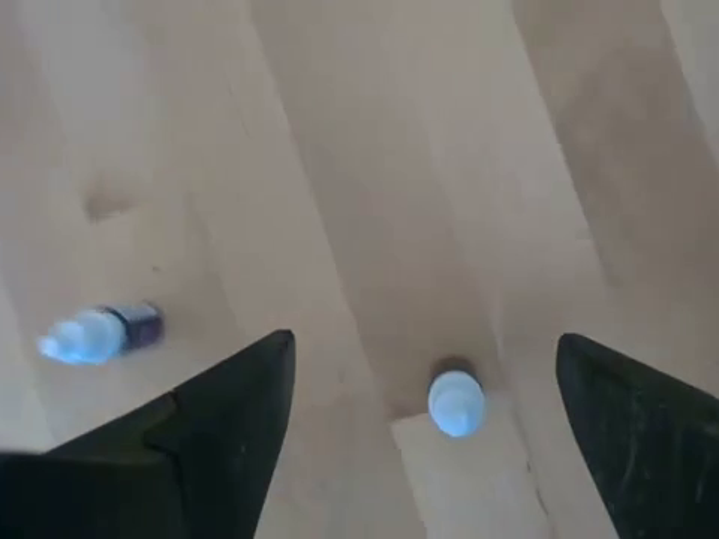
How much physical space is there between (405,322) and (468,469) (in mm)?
60

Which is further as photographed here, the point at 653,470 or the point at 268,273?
the point at 268,273

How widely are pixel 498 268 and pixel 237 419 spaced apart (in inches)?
4.96

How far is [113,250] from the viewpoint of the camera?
0.204m

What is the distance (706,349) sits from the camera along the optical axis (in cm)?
16.4

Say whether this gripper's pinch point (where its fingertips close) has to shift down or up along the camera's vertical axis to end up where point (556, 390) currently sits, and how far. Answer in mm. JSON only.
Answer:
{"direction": "down", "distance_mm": 26}

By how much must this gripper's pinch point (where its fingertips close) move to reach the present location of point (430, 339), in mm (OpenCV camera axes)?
(11, 8, 73)

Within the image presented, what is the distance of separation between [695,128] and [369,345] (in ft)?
0.459

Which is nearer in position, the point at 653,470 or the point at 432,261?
the point at 653,470

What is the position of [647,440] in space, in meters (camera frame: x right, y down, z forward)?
(0.045, 0.027, 0.074)

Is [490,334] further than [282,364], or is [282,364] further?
[490,334]

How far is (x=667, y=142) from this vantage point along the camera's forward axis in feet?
0.540

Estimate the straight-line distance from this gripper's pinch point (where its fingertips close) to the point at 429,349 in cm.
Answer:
7.5

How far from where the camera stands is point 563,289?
172mm

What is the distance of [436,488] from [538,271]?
90 millimetres

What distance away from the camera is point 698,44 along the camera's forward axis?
6.37 inches

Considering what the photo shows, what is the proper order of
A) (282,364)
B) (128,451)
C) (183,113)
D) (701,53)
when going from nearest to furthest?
1. (128,451)
2. (282,364)
3. (701,53)
4. (183,113)

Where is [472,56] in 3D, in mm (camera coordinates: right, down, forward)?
(42, -78, 176)

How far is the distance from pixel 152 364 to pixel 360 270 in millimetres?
95

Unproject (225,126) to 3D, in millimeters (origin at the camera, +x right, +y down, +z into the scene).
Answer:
(-53, -56, 194)

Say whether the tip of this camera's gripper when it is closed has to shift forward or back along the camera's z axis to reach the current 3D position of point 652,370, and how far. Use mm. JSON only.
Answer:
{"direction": "back", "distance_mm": 31}

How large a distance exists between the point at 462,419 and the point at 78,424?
16.1cm

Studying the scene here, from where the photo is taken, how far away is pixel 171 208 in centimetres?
19.9

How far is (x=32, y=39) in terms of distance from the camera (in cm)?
20.8

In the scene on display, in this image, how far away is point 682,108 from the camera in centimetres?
16.3

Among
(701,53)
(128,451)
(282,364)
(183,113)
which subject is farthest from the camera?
(183,113)

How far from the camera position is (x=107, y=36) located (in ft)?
0.663
